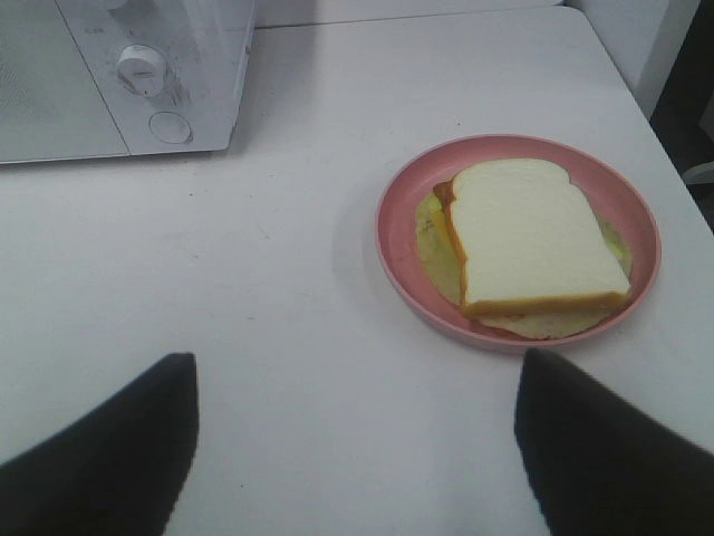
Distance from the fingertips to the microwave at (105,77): 0.435 m.
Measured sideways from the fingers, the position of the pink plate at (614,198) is 0.213 m to the right.
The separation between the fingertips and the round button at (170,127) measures 0.443 m.
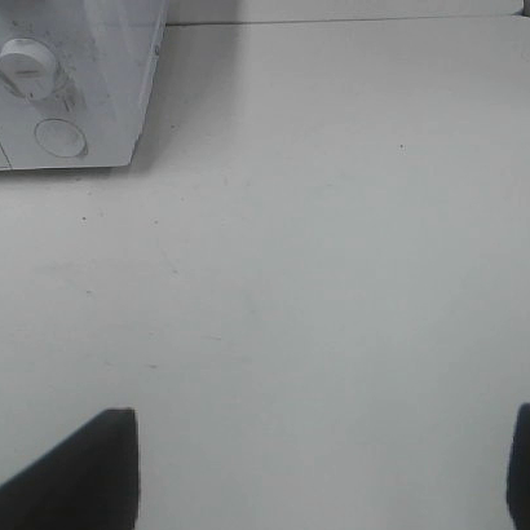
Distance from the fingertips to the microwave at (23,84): 0.412 m.
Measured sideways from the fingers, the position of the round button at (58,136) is 0.192 m to the left.
